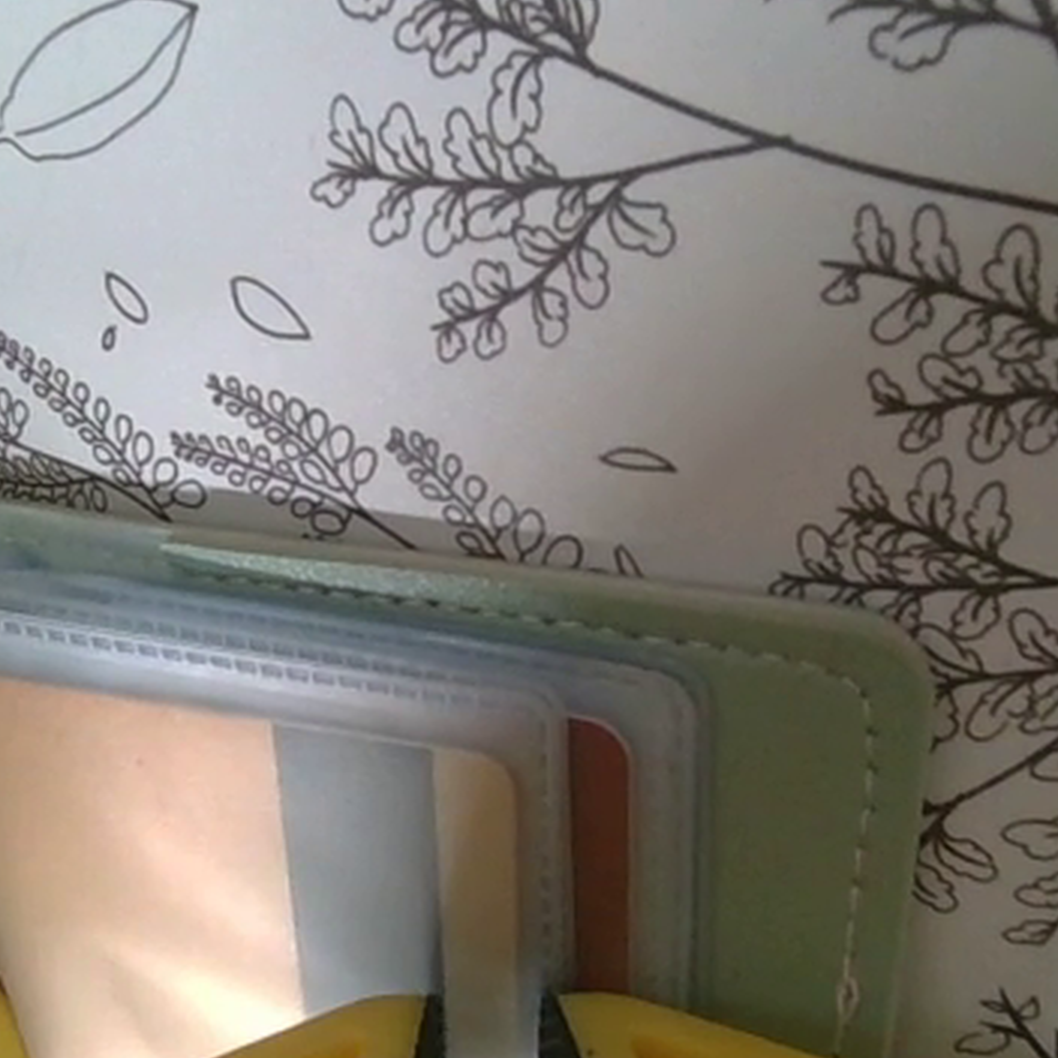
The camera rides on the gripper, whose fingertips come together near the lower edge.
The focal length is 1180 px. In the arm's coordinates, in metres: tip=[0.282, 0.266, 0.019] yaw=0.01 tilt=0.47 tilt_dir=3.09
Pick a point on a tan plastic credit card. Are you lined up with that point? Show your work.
Tan plastic credit card: pixel (160, 855)
Spot straight below the gripper: (513, 1021)
Gap right in the picture ~ -0.031 m
Gap up in the picture ~ 0.009 m
Picture right, in the arm's axes = (cos(yaw), sin(yaw)) = (cos(0.01), sin(0.01)) = (1.000, 0.010)
Picture up, in the arm's axes = (-sin(yaw), cos(yaw)) = (-0.010, 1.000)
Move = gap right * picture right + gap up * picture up = -0.031 * (1.000, 0.010) + 0.009 * (-0.010, 1.000) = (-0.031, 0.009) m
Target = tip + move = (0.282, 0.266) + (-0.031, 0.009) = (0.251, 0.275) m
Length of the move = sqrt((-0.031)**2 + 0.009**2) = 0.032 m
Lined up (within 0.02 m)? 0.032 >= 0.02, so no
